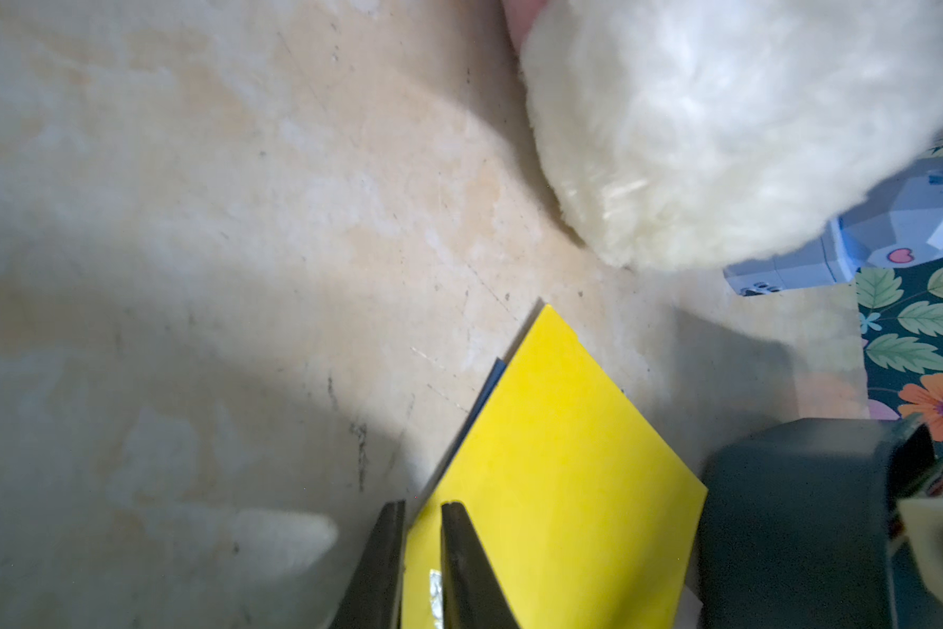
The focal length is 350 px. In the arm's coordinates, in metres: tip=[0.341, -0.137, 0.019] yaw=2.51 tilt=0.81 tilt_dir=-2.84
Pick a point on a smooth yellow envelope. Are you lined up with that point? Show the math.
Smooth yellow envelope: at (582, 498)
Where the gripper would land if lowered vertically: (427, 518)
Gap right in the picture: about 0.066 m
Gap up in the picture: about -0.006 m (measured in the arm's xy plane; from this camera angle, the point appears above the landing spot)
Picture right, in the arm's axes = (cos(yaw), sin(yaw)) = (cos(2.51), sin(2.51)) = (-0.807, 0.590)
Picture up, in the arm's axes = (-sin(yaw), cos(yaw)) = (-0.590, -0.807)
Move = gap right * picture right + gap up * picture up = 0.066 * (-0.807, 0.590) + (-0.006) * (-0.590, -0.807) = (-0.050, 0.044) m
Target = tip + move = (0.341, -0.137) + (-0.050, 0.044) = (0.291, -0.093) m
Length of the move = sqrt((-0.050)^2 + 0.044^2) = 0.067 m
Lined up (within 0.02 m)? 0.067 >= 0.02, so no
